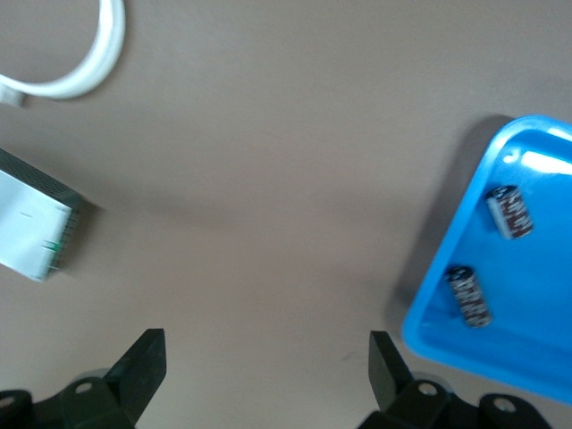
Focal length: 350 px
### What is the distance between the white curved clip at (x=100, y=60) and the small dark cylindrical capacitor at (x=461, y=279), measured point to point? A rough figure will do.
~41 centimetres

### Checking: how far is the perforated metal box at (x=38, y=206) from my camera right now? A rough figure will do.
~35 centimetres

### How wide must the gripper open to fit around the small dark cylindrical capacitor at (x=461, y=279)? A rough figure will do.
~3 centimetres

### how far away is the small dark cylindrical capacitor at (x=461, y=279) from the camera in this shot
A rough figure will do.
~35 centimetres

